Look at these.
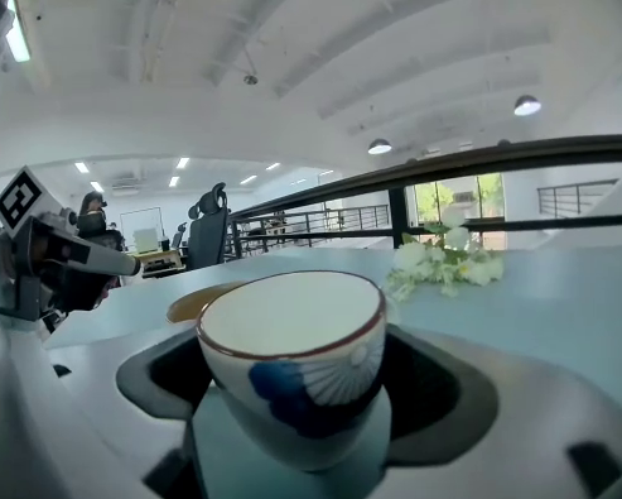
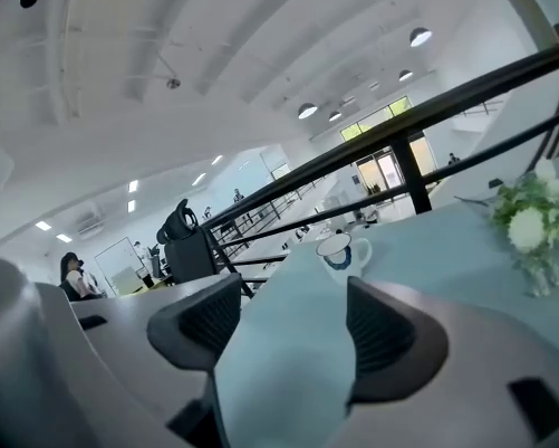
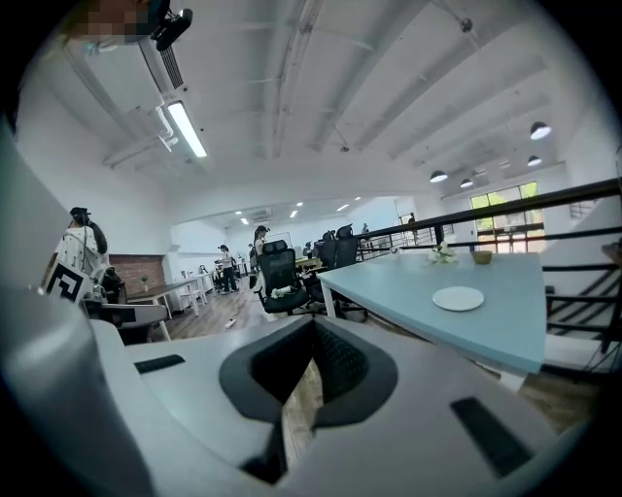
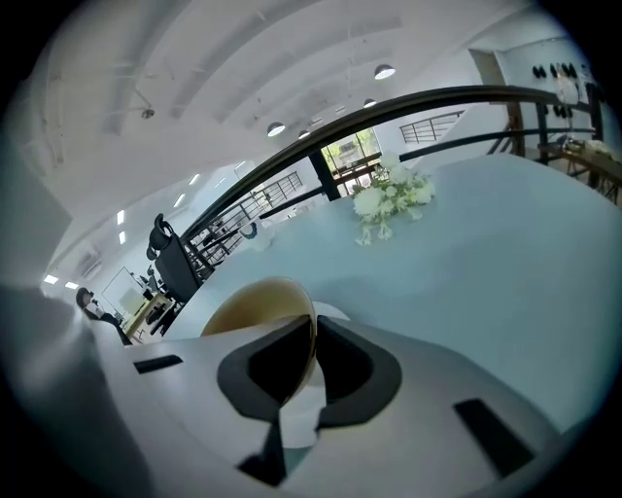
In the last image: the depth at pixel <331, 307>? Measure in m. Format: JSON {"value_m": 0.16}
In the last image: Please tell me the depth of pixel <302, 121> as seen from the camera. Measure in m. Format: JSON {"value_m": 4.61}
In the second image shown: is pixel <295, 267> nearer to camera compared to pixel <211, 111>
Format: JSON {"value": true}
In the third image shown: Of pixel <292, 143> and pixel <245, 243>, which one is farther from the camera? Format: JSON {"value": "pixel <245, 243>"}
